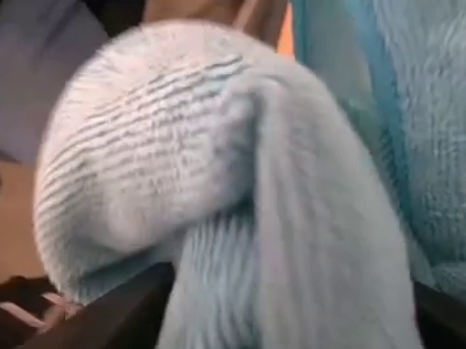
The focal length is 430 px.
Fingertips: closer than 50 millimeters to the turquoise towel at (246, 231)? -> yes
